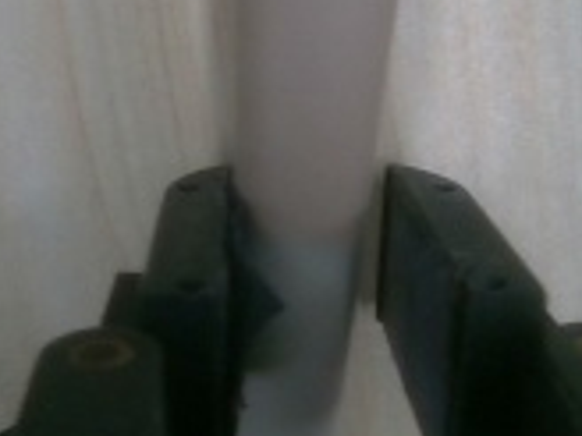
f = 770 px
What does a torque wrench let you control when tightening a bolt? How much twisting force is applied
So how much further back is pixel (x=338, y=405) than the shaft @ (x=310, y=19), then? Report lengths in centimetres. 2.5 cm.
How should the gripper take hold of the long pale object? Close the two fingers evenly on its opposite long sides, and squeeze gently at first since its material isn't clear.
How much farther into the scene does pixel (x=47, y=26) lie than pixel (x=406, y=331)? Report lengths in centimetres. 2.1 cm.
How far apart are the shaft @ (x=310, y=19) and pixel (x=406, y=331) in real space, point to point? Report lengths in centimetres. 3.7 cm.
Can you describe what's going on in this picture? Two dark gripper fingers are open on either side of a long, smooth, greyish object. Behind it is a pale surface with a wood-like grain. The picture is rather blurry, so fine details are hard to make out.
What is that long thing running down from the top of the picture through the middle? It looks like a smooth, greyish rod or tube, though the blur makes it hard to say exactly what it is.
